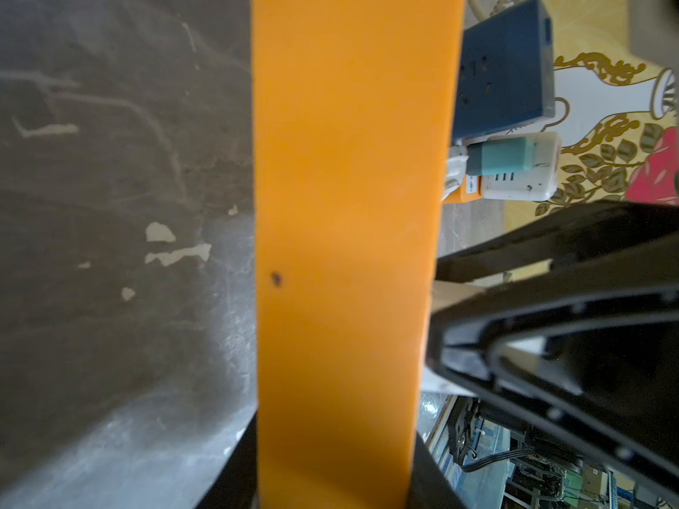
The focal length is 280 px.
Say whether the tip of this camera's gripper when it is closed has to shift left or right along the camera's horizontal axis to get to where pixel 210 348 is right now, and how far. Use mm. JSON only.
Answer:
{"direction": "left", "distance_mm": 50}

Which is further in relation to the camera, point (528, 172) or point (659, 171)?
point (659, 171)

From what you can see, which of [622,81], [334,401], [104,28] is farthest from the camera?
[622,81]

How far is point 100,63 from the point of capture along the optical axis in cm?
8.2

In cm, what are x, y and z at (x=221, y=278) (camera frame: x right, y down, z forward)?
(-5.0, 0.9, 11.9)

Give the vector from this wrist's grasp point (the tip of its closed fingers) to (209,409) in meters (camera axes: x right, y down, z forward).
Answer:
(-0.051, 0.014, 0.023)

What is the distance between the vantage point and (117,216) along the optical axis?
0.088m

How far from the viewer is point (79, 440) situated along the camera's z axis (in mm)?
86

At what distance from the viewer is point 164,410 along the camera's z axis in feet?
0.346

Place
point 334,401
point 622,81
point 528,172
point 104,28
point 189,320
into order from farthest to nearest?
point 622,81
point 528,172
point 189,320
point 104,28
point 334,401

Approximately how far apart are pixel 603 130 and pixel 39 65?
0.703m

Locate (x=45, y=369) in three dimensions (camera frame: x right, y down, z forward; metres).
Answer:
(-0.085, 0.031, 0.079)

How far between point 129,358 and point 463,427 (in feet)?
1.342

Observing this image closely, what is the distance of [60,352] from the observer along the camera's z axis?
0.081 metres

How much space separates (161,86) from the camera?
0.312 ft

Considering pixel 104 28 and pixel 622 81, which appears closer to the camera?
pixel 104 28

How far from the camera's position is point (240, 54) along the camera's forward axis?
117 mm

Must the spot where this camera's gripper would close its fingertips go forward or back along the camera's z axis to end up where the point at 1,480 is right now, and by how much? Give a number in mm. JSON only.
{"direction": "back", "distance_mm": 22}

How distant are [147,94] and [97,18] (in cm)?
2.1

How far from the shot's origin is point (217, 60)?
10.9 centimetres

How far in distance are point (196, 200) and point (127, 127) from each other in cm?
3.0

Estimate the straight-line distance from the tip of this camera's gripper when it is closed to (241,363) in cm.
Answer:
5.3

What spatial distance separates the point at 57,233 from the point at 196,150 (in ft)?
0.165

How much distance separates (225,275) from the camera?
0.120m

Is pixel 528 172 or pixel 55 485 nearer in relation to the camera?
pixel 55 485

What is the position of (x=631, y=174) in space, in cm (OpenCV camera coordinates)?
(49.3, -12.7, 50.3)

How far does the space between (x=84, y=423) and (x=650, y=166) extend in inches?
28.91
